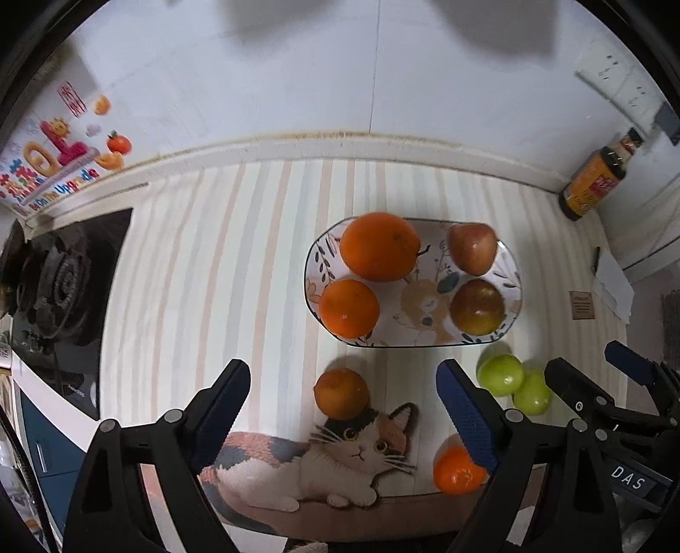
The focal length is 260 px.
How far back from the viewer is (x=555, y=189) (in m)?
0.355

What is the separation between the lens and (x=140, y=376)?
0.277m

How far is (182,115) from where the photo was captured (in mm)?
267

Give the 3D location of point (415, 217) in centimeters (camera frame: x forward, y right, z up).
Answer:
(34.1, 10.2, 9.9)

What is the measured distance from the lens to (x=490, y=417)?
68mm

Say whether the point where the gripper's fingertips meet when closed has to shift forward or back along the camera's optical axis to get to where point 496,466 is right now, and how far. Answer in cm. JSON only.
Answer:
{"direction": "back", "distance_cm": 8.0}

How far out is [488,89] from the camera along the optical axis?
0.720ft

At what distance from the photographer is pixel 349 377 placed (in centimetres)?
24.2

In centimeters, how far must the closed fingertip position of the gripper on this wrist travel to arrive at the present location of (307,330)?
17.3

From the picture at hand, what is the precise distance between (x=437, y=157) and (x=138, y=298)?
1.685 feet

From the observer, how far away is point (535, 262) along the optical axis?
0.320 metres

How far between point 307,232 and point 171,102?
0.950 feet

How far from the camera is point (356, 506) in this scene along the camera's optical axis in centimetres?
23.3

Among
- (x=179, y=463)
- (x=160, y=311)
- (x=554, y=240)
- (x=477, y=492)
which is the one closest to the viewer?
(x=179, y=463)

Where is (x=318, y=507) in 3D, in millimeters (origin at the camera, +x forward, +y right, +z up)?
(232, -28, -264)

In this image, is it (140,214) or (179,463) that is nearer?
(179,463)

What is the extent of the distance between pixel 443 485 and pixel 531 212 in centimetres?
43.0

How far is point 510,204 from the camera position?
13.76 inches

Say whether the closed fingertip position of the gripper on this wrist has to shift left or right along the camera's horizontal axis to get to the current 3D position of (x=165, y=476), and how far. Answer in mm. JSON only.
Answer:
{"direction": "left", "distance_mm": 46}

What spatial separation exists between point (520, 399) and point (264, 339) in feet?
1.054

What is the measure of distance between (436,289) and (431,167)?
208 mm

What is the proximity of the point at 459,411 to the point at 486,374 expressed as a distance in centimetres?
20.2

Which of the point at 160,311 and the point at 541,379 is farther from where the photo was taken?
the point at 160,311

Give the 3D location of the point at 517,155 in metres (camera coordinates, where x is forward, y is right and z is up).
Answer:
(0.319, 0.293, 0.223)

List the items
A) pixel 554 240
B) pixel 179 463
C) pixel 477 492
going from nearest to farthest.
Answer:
pixel 179 463, pixel 477 492, pixel 554 240

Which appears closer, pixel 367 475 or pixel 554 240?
pixel 367 475

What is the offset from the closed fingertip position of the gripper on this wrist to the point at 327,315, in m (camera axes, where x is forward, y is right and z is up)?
(0.118, -0.014, 0.010)
